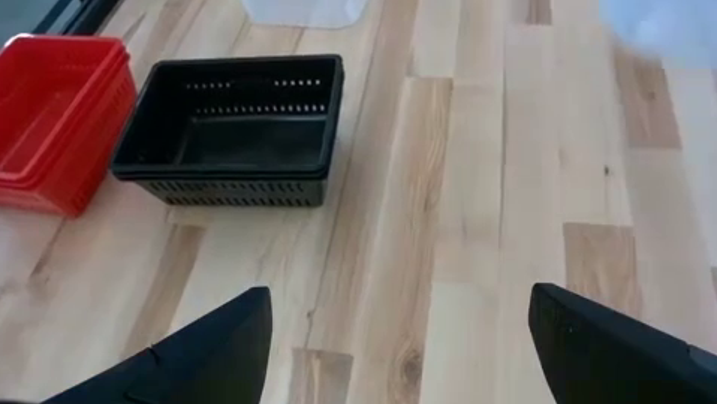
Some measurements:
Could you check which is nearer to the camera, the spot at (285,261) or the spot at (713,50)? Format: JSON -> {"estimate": "spot at (285,261)"}
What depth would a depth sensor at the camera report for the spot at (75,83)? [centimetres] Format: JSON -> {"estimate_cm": 46.0}
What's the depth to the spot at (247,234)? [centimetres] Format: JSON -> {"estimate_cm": 37.1}
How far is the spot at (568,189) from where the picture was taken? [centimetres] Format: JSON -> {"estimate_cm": 36.2}
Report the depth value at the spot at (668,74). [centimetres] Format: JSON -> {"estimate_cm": 41.8}
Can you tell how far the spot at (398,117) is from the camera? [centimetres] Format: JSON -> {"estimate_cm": 42.4}
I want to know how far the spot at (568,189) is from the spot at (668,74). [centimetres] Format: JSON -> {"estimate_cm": 15.8}
